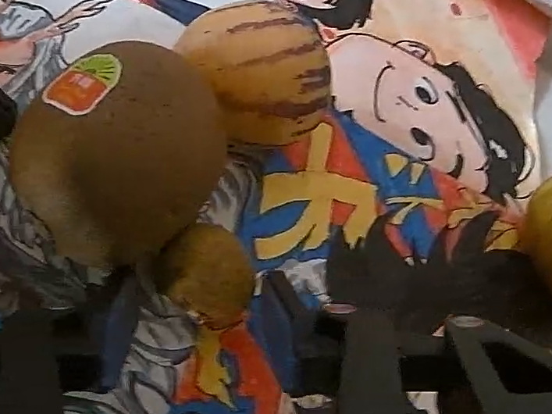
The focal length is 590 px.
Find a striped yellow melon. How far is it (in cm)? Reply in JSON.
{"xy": [261, 55], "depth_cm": 17.2}
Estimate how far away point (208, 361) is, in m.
0.160
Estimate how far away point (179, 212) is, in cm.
14.8
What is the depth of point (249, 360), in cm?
16.4
